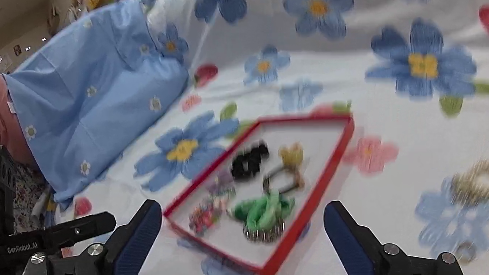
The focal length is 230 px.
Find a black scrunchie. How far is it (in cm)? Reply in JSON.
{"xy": [249, 161], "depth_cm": 38.8}
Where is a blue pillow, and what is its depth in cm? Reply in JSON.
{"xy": [95, 107], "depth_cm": 68.4}
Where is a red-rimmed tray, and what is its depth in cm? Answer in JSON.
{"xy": [333, 159], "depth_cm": 28.5}
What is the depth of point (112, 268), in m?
0.062
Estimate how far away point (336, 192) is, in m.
0.265
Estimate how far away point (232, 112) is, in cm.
58.3
